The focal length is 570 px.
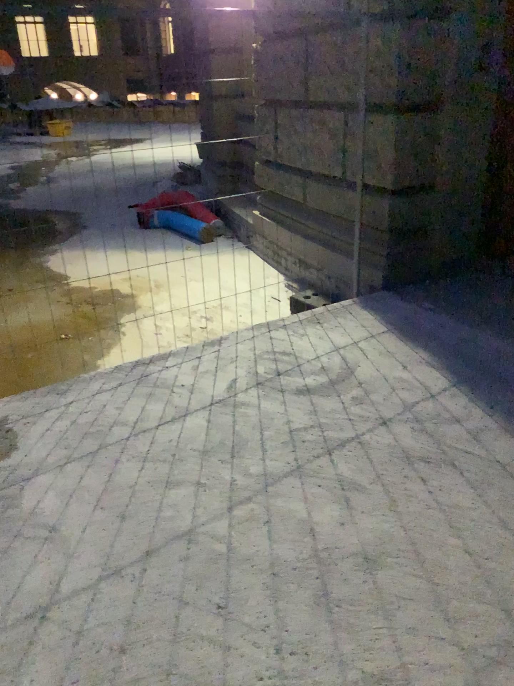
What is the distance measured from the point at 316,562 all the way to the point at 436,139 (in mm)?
2891

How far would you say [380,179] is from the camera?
3725mm

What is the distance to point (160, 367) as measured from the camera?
306cm

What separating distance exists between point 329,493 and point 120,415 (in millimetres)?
1091

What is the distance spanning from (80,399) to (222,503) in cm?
109

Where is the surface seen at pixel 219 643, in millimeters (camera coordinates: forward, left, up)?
(1592, 102, -860)

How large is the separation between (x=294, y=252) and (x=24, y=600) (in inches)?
98.1

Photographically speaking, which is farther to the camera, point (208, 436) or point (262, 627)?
point (208, 436)

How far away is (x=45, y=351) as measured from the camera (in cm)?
382

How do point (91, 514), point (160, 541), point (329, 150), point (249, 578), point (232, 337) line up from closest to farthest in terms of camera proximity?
point (249, 578)
point (160, 541)
point (91, 514)
point (232, 337)
point (329, 150)

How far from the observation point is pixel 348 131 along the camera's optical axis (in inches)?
142

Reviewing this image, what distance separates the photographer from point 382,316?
351 cm

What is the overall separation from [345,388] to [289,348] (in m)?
0.52

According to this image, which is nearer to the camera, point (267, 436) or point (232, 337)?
point (267, 436)

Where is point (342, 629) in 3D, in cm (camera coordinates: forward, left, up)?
(161, -25, -83)

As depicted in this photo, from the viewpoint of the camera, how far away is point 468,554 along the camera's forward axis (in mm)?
1805

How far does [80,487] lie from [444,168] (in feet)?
9.86

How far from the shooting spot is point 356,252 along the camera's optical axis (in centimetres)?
388

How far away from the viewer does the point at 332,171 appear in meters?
3.91

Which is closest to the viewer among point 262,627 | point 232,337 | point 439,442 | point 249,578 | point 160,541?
point 262,627

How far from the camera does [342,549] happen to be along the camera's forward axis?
186cm

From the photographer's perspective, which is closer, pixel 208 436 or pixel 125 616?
pixel 125 616

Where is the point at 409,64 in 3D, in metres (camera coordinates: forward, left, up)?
(3.46, -0.93, 1.65)
